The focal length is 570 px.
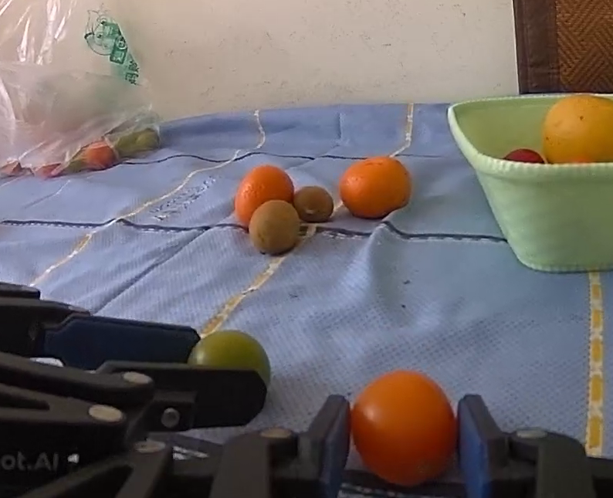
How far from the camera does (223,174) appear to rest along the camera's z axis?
1.548 feet

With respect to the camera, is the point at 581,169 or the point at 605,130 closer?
the point at 581,169

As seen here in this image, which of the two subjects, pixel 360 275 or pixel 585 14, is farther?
pixel 585 14

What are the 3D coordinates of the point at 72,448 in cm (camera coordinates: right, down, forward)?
(-4.8, 3.8, 10.3)

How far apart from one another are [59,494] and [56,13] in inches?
26.42

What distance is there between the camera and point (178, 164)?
1.721ft

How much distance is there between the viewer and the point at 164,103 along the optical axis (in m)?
0.660

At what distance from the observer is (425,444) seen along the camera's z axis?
13.2cm

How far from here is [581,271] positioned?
235 mm

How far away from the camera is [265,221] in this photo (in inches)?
11.88

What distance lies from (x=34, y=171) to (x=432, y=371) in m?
0.563

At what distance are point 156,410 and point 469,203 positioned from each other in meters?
0.244

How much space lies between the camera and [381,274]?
261 millimetres

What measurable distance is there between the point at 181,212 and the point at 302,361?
0.711ft

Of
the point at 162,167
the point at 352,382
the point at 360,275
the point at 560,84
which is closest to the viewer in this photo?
the point at 352,382

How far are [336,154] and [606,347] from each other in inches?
13.54

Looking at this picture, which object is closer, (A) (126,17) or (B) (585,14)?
(B) (585,14)

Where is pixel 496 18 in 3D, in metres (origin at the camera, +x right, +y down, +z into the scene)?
(0.163, -0.210, 0.467)

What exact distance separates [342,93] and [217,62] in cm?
14.9

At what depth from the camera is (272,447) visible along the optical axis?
100 millimetres

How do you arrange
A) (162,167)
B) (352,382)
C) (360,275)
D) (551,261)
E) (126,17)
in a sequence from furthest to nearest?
1. (126,17)
2. (162,167)
3. (360,275)
4. (551,261)
5. (352,382)

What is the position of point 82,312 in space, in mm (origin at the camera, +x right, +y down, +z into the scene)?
(-76, 20, 183)

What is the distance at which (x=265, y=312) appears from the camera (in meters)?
0.254
